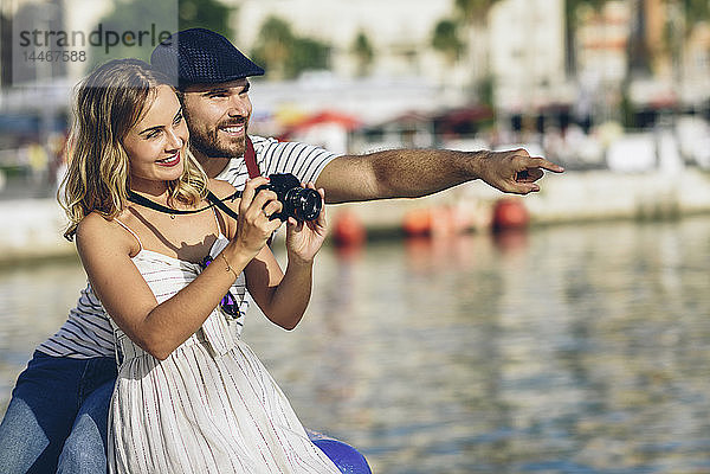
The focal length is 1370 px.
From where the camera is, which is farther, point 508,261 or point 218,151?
point 508,261

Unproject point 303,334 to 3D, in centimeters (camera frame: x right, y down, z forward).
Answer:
(-69, 131, 1844)

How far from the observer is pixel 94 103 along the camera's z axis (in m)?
3.89

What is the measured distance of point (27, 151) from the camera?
168ft

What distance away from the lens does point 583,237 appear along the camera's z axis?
3281 centimetres

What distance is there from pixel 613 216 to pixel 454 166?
107 ft

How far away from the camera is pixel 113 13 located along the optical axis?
61531mm

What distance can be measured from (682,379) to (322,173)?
33.5 feet

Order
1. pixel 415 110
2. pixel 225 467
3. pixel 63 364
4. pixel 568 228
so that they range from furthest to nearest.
pixel 415 110 > pixel 568 228 > pixel 63 364 > pixel 225 467

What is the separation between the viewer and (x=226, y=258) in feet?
11.7

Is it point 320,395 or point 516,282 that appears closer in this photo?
point 320,395

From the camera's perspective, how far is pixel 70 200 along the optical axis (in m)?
3.96

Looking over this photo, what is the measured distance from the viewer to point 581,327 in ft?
60.7

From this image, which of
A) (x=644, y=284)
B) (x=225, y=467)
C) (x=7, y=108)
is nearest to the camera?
(x=225, y=467)

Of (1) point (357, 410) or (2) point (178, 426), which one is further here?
(1) point (357, 410)

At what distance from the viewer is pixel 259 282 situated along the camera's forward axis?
4059 mm

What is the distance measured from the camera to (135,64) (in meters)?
3.91

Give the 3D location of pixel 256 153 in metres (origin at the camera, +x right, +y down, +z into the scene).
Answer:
(-0.34, -0.28, 4.65)

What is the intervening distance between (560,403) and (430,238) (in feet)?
66.0

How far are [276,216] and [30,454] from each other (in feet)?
4.37

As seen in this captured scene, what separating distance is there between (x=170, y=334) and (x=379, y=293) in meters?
19.7

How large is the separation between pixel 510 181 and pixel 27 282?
22.2 m

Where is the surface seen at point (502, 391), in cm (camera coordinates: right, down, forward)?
(148, 155, 1377)
